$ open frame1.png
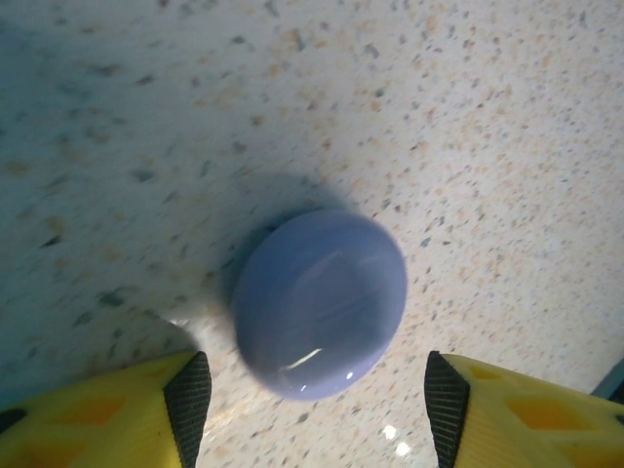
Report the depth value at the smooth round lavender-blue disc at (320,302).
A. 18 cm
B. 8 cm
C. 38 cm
B. 8 cm
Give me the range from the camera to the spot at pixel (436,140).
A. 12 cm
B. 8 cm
A. 12 cm
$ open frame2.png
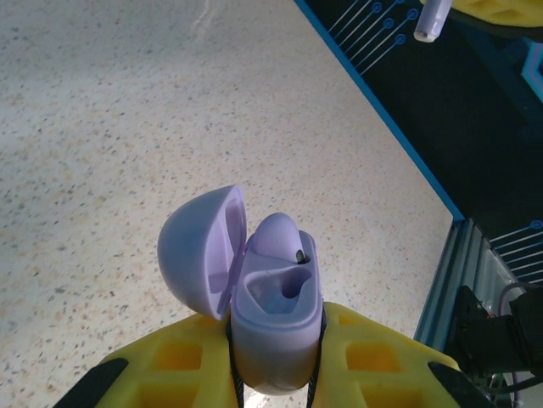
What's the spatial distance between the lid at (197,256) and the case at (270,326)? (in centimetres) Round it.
2 cm
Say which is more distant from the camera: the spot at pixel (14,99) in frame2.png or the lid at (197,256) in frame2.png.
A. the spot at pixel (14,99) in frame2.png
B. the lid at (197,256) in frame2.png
A. the spot at pixel (14,99) in frame2.png
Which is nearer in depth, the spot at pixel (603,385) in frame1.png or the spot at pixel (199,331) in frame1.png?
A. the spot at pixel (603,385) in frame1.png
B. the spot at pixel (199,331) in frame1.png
B. the spot at pixel (199,331) in frame1.png
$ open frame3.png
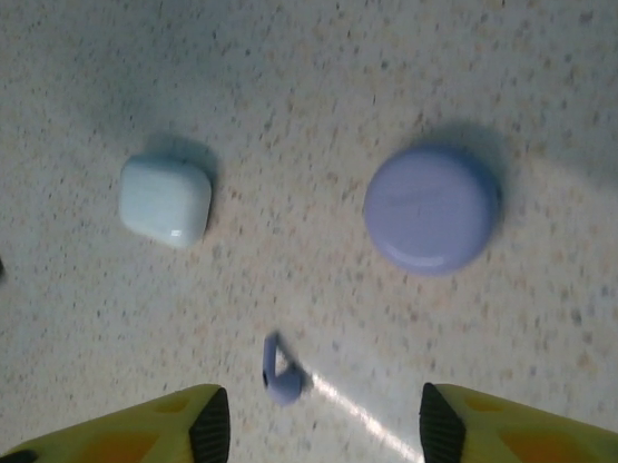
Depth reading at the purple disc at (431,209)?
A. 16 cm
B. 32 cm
A. 16 cm
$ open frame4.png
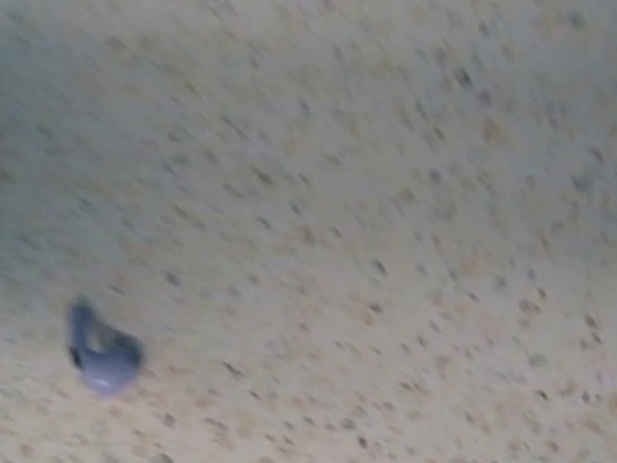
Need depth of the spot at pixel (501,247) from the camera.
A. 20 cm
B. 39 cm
A. 20 cm
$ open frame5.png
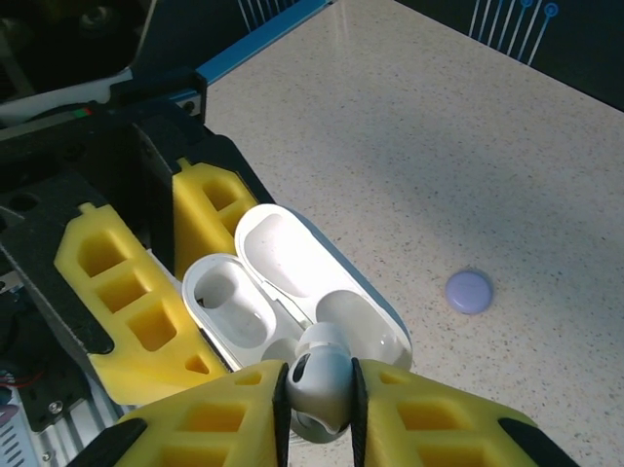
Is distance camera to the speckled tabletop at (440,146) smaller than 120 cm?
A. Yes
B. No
A. Yes
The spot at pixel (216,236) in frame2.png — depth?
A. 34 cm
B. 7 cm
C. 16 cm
B. 7 cm
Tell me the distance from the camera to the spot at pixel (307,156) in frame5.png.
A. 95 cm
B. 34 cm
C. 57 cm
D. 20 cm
C. 57 cm
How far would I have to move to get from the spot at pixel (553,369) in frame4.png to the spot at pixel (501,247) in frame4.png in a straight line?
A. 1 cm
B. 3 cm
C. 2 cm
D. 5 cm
B. 3 cm
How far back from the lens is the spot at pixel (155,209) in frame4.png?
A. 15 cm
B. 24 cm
B. 24 cm
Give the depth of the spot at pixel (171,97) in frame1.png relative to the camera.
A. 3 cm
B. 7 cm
B. 7 cm
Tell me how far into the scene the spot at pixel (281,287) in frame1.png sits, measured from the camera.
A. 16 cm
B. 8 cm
B. 8 cm
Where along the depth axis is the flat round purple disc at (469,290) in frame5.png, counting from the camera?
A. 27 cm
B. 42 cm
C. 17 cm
B. 42 cm
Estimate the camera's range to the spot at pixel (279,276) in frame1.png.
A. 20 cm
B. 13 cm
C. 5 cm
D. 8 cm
D. 8 cm
